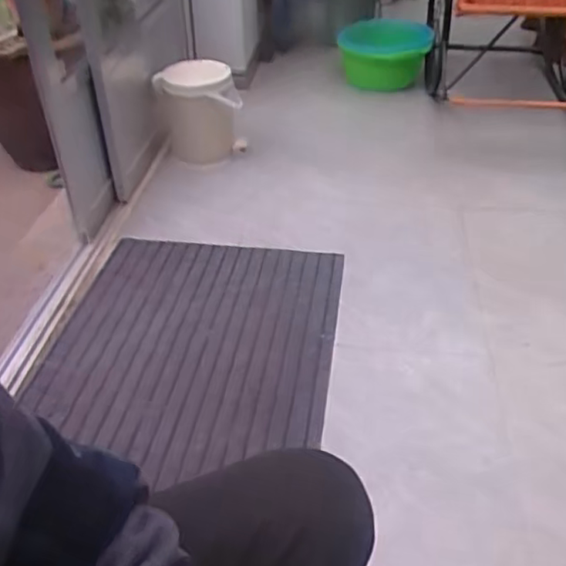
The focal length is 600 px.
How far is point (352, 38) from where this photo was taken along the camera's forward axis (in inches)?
81.14

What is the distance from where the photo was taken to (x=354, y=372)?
4.035ft

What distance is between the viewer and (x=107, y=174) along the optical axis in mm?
1632

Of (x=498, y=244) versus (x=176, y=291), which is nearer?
(x=176, y=291)

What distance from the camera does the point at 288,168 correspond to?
1911 mm

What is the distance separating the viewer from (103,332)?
4.391ft

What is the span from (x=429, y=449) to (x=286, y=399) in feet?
0.935

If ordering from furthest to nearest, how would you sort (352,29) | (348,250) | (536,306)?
1. (352,29)
2. (348,250)
3. (536,306)

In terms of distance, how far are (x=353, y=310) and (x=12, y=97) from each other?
57.77 inches

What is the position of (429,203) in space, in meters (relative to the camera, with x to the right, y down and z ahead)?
(0.428, -0.234, 1.750)

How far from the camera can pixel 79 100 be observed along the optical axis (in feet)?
5.087

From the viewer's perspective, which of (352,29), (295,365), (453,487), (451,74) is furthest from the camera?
(451,74)

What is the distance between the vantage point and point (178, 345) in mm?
1269

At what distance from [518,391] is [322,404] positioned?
15.09 inches

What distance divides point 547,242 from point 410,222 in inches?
13.93

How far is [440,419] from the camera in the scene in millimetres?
1127

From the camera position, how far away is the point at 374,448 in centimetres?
107.2

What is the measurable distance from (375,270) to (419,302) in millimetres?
142

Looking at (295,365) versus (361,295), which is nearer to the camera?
(295,365)

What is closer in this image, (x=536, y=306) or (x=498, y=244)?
(x=536, y=306)

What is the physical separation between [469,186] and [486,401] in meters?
0.811

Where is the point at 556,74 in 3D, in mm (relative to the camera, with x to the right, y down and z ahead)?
(1133, -864, 2478)

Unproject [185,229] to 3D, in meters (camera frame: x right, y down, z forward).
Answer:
(-0.258, -0.142, 1.582)
